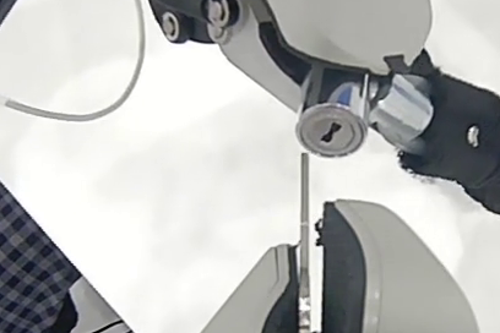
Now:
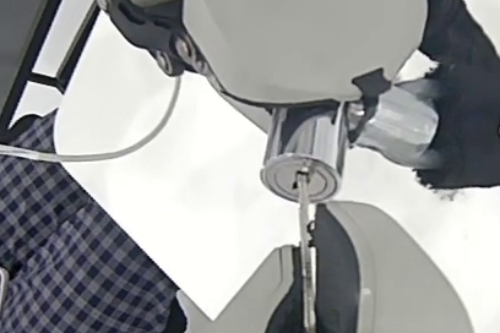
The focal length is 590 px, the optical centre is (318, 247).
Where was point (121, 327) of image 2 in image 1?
[8, 317]
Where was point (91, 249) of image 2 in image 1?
out of view
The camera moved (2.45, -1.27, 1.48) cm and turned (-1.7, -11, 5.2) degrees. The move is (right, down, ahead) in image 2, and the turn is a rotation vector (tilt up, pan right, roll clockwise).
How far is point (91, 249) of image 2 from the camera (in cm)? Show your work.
In image 1: out of view, so can't triangulate
Depth by eye ~ 68.1 cm
